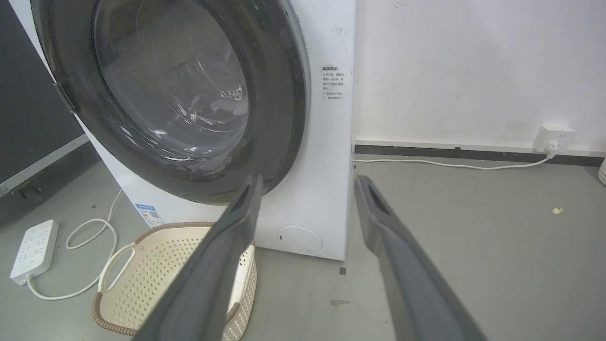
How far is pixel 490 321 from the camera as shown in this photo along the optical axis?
47.3 centimetres

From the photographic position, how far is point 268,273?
614 millimetres

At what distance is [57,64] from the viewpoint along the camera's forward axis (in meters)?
0.39

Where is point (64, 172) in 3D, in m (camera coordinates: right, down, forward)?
(-1.184, 0.020, 1.111)

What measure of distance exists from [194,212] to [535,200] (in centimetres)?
104.1

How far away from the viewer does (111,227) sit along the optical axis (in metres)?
0.79

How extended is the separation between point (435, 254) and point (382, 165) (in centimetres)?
40.7

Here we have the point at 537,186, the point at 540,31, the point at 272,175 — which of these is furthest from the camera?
the point at 537,186

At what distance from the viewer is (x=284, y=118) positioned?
32.5 cm

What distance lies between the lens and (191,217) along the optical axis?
628 mm

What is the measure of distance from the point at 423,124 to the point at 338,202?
60.1cm

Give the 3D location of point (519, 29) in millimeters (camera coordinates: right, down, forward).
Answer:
(634, -404, 634)

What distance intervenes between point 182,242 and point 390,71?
82.7 centimetres

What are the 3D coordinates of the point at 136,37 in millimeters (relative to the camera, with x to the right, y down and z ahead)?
(-283, -225, 387)

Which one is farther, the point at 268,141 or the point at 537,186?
the point at 537,186

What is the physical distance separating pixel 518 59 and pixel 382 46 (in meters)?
0.41

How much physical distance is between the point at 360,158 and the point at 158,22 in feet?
2.63

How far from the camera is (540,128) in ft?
2.59

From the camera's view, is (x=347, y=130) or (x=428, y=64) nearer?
(x=347, y=130)

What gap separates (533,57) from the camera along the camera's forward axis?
0.67 metres

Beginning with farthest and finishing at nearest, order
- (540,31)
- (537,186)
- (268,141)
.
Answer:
(537,186), (540,31), (268,141)

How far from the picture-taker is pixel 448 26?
0.67m
